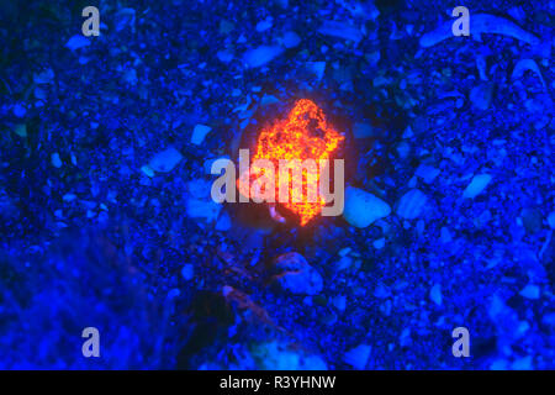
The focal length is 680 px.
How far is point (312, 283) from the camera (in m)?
0.22
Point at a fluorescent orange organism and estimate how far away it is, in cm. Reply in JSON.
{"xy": [300, 147], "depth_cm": 22.8}
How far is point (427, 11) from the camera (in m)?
0.23
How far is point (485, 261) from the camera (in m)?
0.22
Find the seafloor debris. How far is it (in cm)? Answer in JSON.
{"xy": [481, 29], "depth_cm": 22.7}
